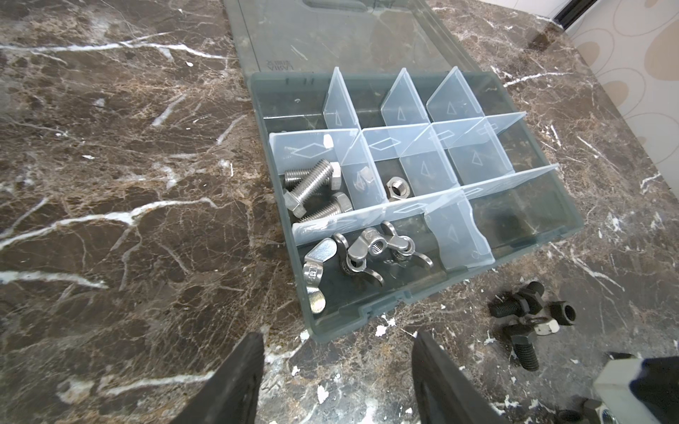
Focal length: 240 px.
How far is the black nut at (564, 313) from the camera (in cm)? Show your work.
Actual span ≈ 2.5 cm
Edges: (550, 313), (575, 313)
Span in pixels = 575 - 550 = 25 px
Depth = focal length * actual span / span in pixels = 240 * 2.5 / 25 = 24.0 cm
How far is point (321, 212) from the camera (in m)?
0.202
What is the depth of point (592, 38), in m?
0.550
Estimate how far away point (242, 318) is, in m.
0.176
